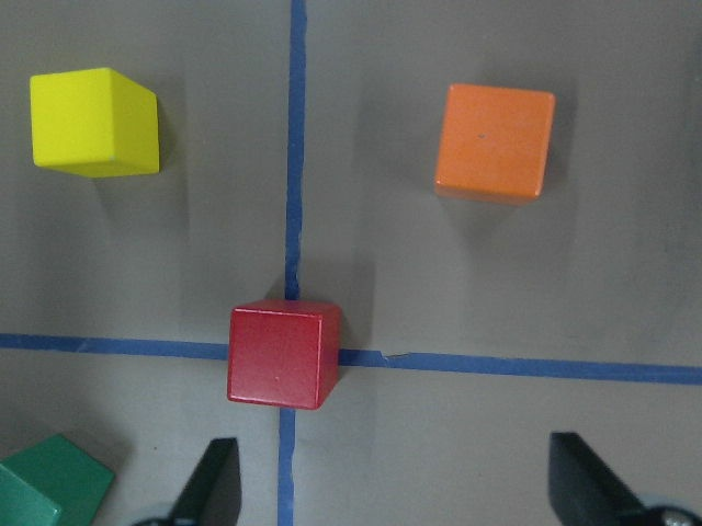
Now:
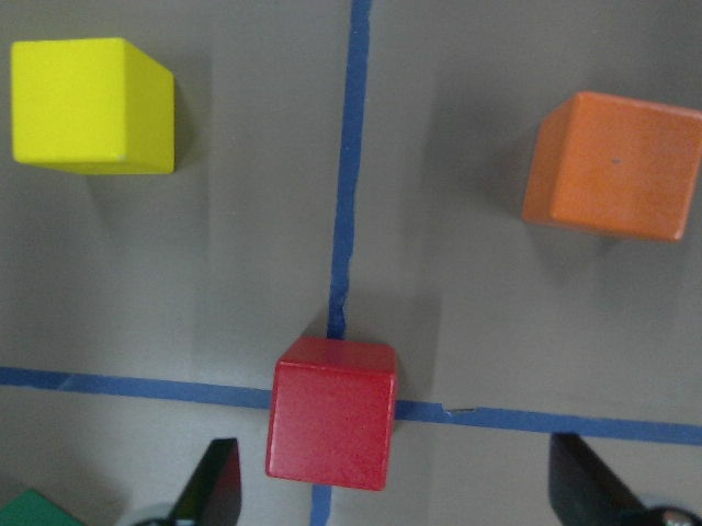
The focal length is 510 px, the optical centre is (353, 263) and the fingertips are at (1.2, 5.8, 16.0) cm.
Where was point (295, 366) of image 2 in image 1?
[247, 312]
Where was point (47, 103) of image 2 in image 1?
[56, 120]
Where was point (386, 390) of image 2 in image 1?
[317, 328]
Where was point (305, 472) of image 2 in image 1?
[259, 396]
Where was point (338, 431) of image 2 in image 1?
[284, 363]
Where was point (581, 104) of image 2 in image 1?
[452, 93]
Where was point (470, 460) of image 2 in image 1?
[406, 398]
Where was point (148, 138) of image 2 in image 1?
[136, 144]
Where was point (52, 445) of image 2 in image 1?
[72, 397]
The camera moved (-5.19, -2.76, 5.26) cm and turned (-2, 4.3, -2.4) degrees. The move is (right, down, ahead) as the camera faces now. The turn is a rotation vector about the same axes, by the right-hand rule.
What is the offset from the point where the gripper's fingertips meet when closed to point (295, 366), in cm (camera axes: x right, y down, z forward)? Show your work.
Match in image 1: (247, 312)
Lens distortion: small
Without the rotation = (247, 312) rotated by (2, -4.3, 2.4) degrees = (205, 289)
Parallax in x = 205 - 295 = -90 px
Pixels from centre = 205 - 353 = -148 px
Depth = (focal length · move right - pixels from centre · move ahead) / parallax = (510 · (-5.19) - (-148) · 5.26) / (-90) = (-2646.9 - (-778.48)) / (-90) = -1868.42 / (-90) = 20.8 cm
Right of the camera = (x - centre x) · depth / focal length = (295 - 353) · 20.8 / 510 = -2.4 cm
Down from the camera = (y - centre y) · depth / focal length = (366 - 263) · 20.8 / 510 = 4.2 cm
Offset = (right, down, depth) - fingertips = (-2.4, 4.2, 20.8) - (1.2, 5.8, 16.0) = (-3.6, -1.6, 4.8) cm
Between the fingers? no
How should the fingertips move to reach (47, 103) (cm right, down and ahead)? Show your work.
Match in image 1: (56, 120)
Lens distortion: small
Without the rotation = (56, 120) rotated by (2, -4.3, 2.4) degrees = (6, 79)
Parallax in x = 6 - 47 = -41 px
Pixels from centre = 6 - 353 = -347 px
Depth = (focal length · move right - pixels from centre · move ahead) / parallax = (510 · (-5.19) - (-347) · 5.26) / (-41) = (-2646.9 - (-1825.22)) / (-41) = -821.68 / (-41) = 20.0 cm
Right of the camera = (x - centre x) · depth / focal length = (47 - 353) · 20.0 / 510 = -12.0 cm
Down from the camera = (y - centre y) · depth / focal length = (103 - 263) · 20.0 / 510 = -6.3 cm
Offset = (right, down, depth) - fingertips = (-12.0, -6.3, 20.0) - (1.2, 5.8, 16.0) = (-13.2, -12.1, 4.0) cm
Between the fingers? no
